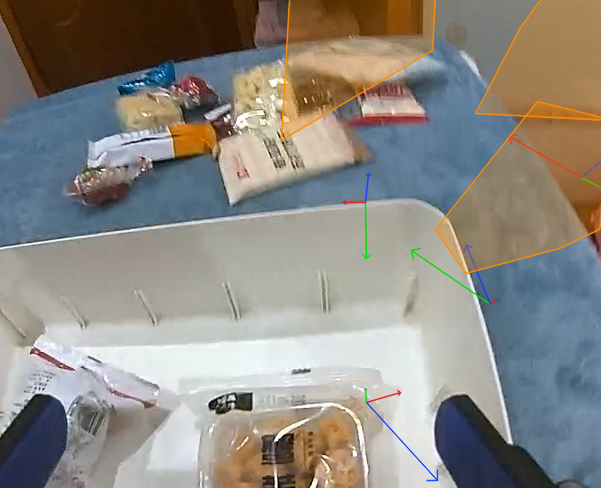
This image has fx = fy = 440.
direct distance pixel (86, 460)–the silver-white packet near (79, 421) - 0.026 meters.
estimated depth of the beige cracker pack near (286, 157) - 0.369 meters.
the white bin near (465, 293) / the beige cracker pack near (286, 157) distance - 0.219 meters.
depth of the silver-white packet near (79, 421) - 0.206 meters.
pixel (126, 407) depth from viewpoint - 0.246 meters.
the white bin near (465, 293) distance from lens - 0.194 meters.
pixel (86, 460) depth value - 0.207 meters.
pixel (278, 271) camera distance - 0.256 meters.
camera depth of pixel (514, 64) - 0.871 meters.
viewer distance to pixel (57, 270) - 0.249 meters.
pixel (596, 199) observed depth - 1.210 meters.
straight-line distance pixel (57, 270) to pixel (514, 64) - 1.006 meters.
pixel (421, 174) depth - 0.367 meters.
